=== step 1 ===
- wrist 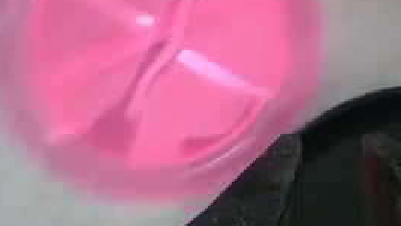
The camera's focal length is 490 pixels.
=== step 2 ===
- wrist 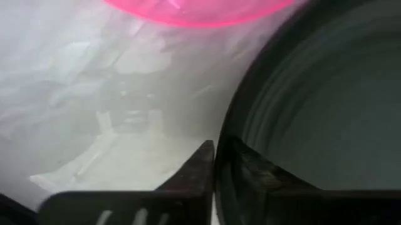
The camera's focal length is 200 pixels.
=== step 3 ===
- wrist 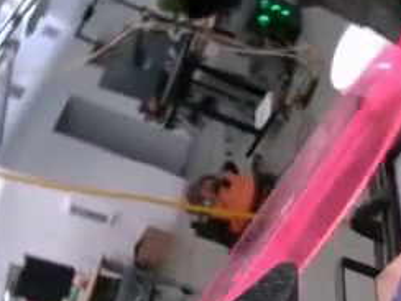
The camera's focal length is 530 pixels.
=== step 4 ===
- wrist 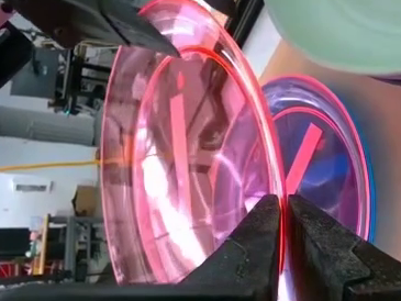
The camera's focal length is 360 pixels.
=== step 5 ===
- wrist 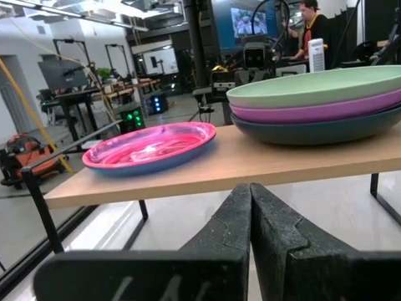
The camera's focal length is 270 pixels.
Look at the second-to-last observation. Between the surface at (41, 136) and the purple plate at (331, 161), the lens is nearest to the purple plate at (331, 161).
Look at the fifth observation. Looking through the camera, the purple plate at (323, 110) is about 8.8 inches away.
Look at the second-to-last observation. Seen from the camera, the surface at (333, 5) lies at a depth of 6.0 inches.
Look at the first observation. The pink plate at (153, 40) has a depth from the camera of 9.9 inches.
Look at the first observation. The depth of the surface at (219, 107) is 9.7 inches.
